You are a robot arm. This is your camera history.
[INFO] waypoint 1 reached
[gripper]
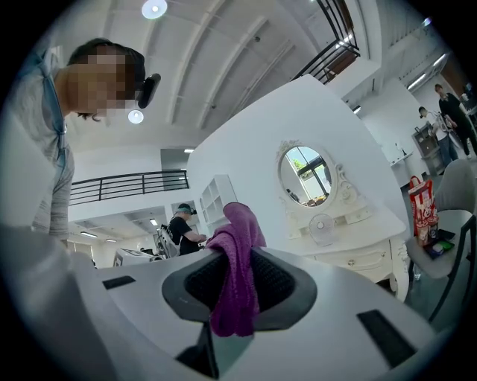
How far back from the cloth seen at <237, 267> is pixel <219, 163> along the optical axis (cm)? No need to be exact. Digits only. 194
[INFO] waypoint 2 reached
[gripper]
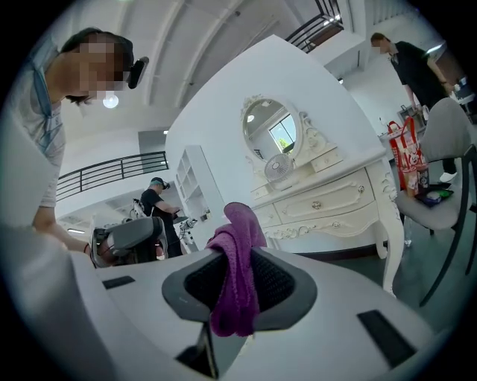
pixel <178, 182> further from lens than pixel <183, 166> yes
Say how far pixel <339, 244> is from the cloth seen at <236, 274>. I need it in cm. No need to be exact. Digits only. 104
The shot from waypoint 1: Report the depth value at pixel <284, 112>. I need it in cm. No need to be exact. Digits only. 95
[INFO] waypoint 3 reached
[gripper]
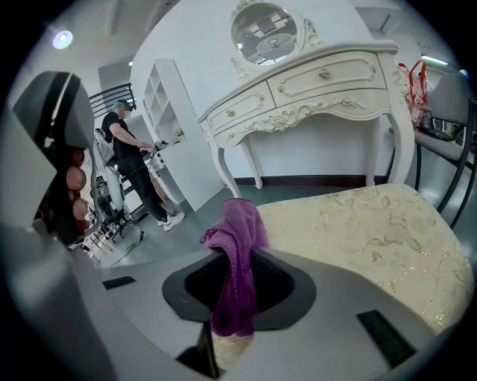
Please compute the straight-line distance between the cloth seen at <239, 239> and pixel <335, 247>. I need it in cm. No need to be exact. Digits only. 10
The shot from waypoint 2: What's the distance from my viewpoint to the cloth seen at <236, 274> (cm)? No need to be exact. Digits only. 10
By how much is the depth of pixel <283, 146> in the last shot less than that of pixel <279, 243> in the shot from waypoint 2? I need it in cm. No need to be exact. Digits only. 26
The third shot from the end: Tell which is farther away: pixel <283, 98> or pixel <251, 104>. pixel <251, 104>
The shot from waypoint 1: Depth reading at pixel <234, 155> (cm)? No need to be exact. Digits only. 165
